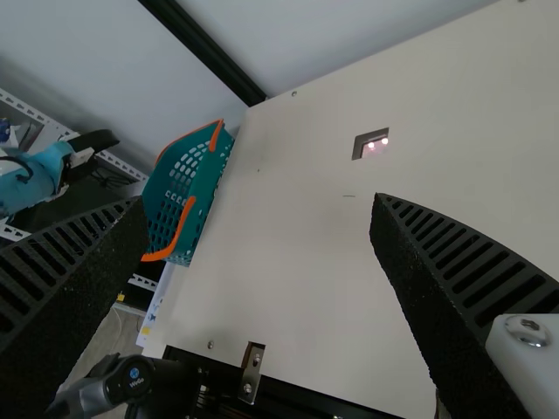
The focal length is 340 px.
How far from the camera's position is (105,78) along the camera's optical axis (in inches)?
39.78

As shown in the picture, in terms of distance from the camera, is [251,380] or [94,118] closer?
[251,380]

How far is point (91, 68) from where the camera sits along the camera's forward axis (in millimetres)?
985

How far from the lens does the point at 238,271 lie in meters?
0.623

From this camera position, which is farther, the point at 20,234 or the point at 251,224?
the point at 20,234

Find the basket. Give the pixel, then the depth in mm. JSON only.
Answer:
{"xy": [210, 187], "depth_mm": 786}

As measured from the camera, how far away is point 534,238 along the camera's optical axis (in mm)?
352

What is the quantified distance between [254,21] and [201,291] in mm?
560

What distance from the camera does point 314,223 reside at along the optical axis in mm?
560

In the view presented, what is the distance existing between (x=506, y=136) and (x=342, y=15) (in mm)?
399

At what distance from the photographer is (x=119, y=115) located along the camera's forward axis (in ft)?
3.857

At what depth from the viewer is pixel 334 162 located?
1.946ft

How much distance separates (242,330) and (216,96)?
67.1 centimetres

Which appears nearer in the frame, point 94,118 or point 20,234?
point 20,234

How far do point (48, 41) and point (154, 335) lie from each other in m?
0.837

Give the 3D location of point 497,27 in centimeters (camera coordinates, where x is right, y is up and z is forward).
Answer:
(32.3, 27.0, 50.4)

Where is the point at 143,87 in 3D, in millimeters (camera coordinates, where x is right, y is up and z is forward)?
(-403, 359, 1005)

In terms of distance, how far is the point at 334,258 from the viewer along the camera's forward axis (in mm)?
502
